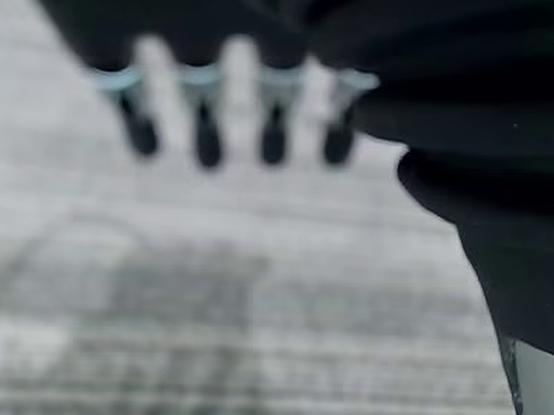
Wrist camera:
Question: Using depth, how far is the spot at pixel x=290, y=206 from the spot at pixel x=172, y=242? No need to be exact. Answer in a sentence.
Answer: A straight line from the spot at pixel x=290, y=206 to the spot at pixel x=172, y=242 would be 81 millimeters long.

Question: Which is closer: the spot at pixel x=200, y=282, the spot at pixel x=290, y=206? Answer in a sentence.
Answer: From the camera's viewpoint, the closer of the spot at pixel x=200, y=282 and the spot at pixel x=290, y=206 is the spot at pixel x=200, y=282.

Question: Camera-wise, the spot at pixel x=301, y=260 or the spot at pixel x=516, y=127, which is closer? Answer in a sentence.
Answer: Of the spot at pixel x=301, y=260 and the spot at pixel x=516, y=127, the lower depth value goes to the spot at pixel x=516, y=127.

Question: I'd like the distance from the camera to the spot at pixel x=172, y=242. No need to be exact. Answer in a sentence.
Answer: The spot at pixel x=172, y=242 has a depth from the camera of 260 millimeters.

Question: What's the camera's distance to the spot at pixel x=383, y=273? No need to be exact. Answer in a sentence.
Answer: The spot at pixel x=383, y=273 lies at roughly 279 millimeters from the camera.

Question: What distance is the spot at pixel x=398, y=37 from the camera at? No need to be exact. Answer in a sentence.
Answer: The distance from the camera to the spot at pixel x=398, y=37 is 65 millimeters.

